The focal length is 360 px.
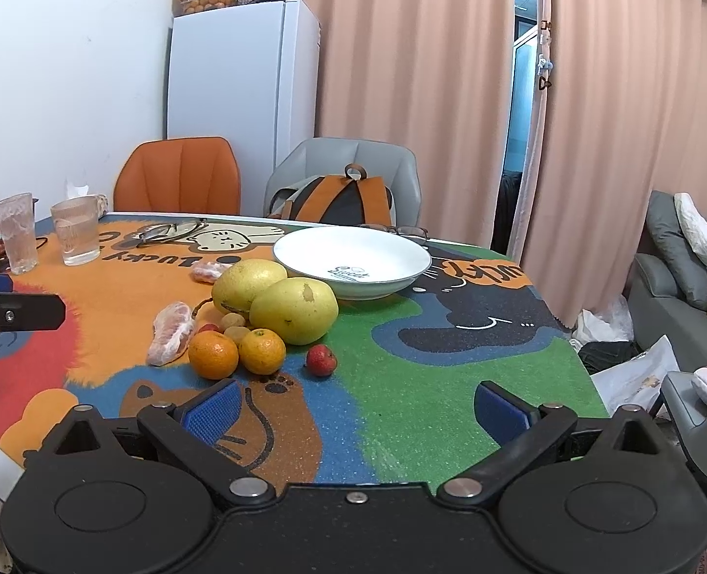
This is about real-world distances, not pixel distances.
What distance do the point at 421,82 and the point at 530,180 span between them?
0.69 metres

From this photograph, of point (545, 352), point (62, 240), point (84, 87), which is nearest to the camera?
point (545, 352)

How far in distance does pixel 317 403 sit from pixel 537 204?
5.447 ft

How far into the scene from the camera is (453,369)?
0.32 metres

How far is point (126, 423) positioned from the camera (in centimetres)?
8.0

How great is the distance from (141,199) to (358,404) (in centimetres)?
119.1

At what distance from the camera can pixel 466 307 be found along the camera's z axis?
0.43m

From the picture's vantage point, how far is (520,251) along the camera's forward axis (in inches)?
65.96

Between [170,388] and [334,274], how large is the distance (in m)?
0.27

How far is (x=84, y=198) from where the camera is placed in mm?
463

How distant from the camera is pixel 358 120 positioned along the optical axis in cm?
157.1

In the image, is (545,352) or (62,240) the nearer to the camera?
(545,352)

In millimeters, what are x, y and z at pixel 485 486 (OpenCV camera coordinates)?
(24, 36, 56)

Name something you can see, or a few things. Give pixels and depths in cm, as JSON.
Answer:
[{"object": "colourful table mat", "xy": [444, 344], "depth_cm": 35.6}, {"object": "empty white bowl", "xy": [352, 261], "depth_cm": 51.4}, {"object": "peeled pomelo segment", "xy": [174, 333], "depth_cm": 30.2}]

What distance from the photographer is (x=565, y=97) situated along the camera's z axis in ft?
4.34

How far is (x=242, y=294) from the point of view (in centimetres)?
33.6

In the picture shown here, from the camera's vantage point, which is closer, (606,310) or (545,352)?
(545,352)

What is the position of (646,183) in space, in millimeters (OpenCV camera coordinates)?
(1570, -570, 1430)
